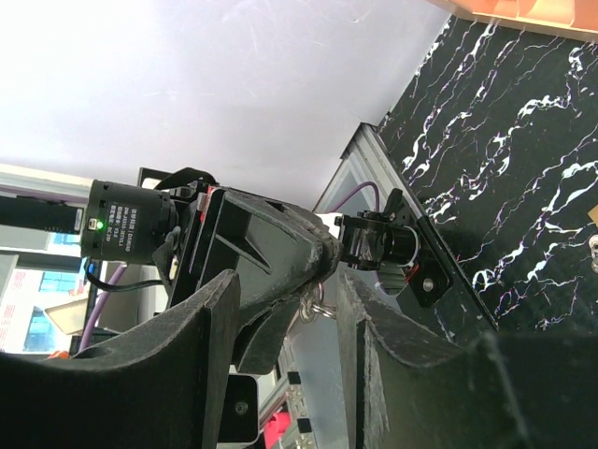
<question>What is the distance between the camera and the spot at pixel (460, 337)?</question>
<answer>55 cm</answer>
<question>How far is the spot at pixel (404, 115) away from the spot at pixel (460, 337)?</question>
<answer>40 cm</answer>
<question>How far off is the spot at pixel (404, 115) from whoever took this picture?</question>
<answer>73 cm</answer>
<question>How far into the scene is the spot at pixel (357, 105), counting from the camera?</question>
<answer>81 cm</answer>
